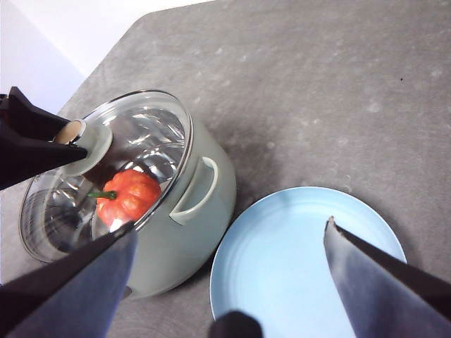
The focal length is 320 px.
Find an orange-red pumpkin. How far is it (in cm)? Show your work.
Position in the image: (128, 195)
Edges: (102, 221), (148, 175)
Size in the image = sqrt((148 - 102)**2 + (221 - 175)**2) = 65 px
Actual size ~ 7.7 cm
Distance from the camera = focal length * actual size / size in the image = 320 * 7.7 / 65 = 37.9 cm
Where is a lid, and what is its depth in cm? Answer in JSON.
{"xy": [151, 137], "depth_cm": 45.6}
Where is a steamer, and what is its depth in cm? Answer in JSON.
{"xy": [191, 240], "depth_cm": 34.0}
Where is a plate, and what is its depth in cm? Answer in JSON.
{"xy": [296, 261], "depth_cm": 35.3}
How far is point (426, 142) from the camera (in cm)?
36.4
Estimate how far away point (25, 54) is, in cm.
117.8
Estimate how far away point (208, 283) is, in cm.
38.9
